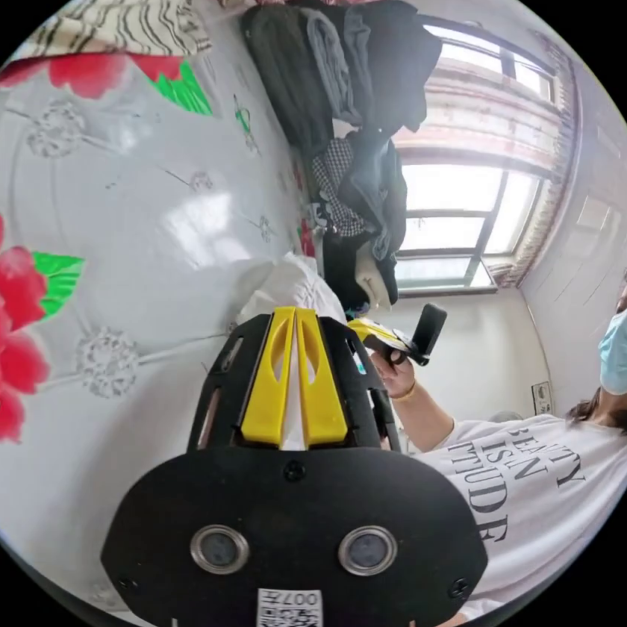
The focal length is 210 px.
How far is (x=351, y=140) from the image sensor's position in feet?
1.421

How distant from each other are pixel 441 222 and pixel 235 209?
8.008ft

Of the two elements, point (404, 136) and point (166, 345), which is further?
point (404, 136)

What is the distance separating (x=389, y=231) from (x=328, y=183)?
20.7cm

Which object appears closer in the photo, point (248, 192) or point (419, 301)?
point (248, 192)

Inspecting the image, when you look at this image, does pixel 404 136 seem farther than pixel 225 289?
Yes

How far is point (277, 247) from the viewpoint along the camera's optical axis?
0.912ft

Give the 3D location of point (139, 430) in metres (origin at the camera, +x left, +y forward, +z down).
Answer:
(0.083, 0.070, 0.058)

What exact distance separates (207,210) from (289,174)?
30.4 cm

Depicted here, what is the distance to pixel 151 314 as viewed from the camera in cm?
9.0

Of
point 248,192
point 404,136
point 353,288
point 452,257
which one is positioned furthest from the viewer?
point 452,257

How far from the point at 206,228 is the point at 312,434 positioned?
0.146 meters

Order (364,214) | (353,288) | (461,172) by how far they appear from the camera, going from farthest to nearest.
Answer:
(461,172) → (353,288) → (364,214)

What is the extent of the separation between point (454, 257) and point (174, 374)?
9.294ft

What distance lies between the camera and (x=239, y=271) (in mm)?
181

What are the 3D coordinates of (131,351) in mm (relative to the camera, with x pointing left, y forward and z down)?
(85, 75, 19)

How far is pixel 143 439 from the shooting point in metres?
0.071

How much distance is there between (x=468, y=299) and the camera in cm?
212.1

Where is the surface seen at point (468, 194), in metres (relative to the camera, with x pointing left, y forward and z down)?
(-1.557, 1.556, -1.150)

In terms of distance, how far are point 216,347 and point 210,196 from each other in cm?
11.7

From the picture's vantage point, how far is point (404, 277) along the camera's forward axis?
2.483m

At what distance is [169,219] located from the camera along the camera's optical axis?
9.8 centimetres

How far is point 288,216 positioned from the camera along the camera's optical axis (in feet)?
1.108
